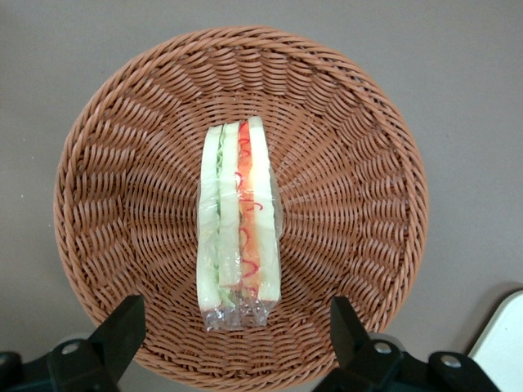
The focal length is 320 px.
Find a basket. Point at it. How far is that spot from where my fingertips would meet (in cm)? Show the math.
Where the fingertips would meet: pixel (240, 301), depth ≈ 16.3 cm
Basket: pixel (343, 122), depth ≈ 26.7 cm
Forward = object depth - fingertip depth = 26.7 - 16.3 = 10.4 cm
Right of the fingertips ≈ 7.9 cm
Down from the fingertips ≈ -11.8 cm
Total distance = √(forward² + right² + down²) = √(10.4² + 7.9² + (-11.8)²) = 17.6 cm
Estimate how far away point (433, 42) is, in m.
0.283
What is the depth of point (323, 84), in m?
0.244
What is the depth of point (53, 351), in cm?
10.3
